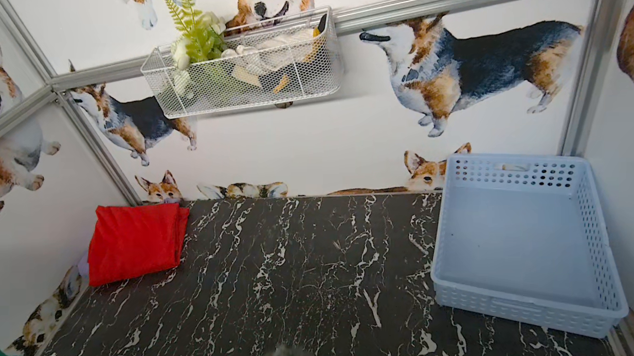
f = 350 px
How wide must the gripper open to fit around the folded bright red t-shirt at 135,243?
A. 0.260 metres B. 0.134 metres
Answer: A
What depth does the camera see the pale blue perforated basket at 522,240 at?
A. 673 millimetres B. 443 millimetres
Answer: A
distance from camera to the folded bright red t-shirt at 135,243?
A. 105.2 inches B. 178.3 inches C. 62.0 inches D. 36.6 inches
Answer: D
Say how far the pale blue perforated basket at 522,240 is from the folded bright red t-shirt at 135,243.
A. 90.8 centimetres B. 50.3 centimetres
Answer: A
